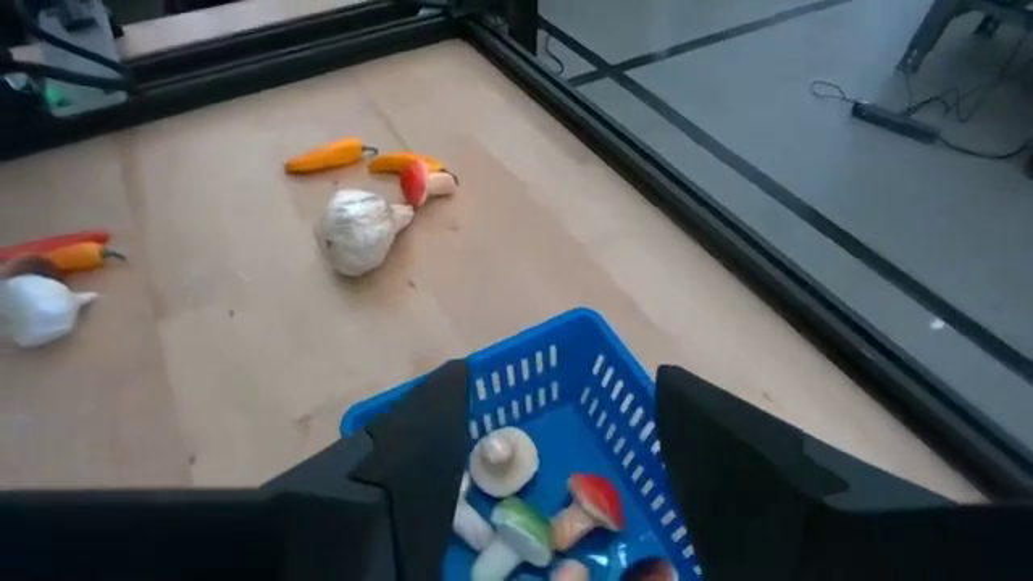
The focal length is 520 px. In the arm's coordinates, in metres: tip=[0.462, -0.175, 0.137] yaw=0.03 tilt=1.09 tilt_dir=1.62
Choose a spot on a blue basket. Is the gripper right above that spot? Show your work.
Blue basket: at (560, 386)
Spot straight below the gripper: (562, 551)
Error right in the image ≈ 0.003 m
Error up in the image ≈ 0.071 m
Image right, in the arm's axes = (cos(yaw), sin(yaw)) = (cos(0.03), sin(0.03)) = (1.000, 0.030)
Image up, in the arm's axes = (-sin(yaw), cos(yaw)) = (-0.030, 1.000)
Move = error right × image right + error up × image up = 0.003 × (1.000, 0.030) + 0.071 × (-0.030, 1.000) = (0.001, 0.071) m
Target = tip + move = (0.462, -0.175) + (0.001, 0.071) = (0.463, -0.104) m
Distance to move = √(0.001² + 0.071²) = 0.071 m
Lined up (within 0.02 m)? 0.071 ≥ 0.02, so no
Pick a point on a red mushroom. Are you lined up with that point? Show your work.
Red mushroom: at (593, 510)
Spot straight below the gripper: (562, 551)
Error right in the image ≈ 0.013 m
Error up in the image ≈ 0.015 m
Image right, in the arm's axes = (cos(yaw), sin(yaw)) = (cos(0.03), sin(0.03)) = (1.000, 0.030)
Image up, in the arm's axes = (-sin(yaw), cos(yaw)) = (-0.030, 1.000)
Move = error right × image right + error up × image up = 0.013 × (1.000, 0.030) + 0.015 × (-0.030, 1.000) = (0.013, 0.015) m
Target = tip + move = (0.462, -0.175) + (0.013, 0.015) = (0.475, -0.160) m
Distance to move = √(0.013² + 0.015²) = 0.01985 m
Lined up (within 0.02 m)? 0.01985 < 0.02, so yes
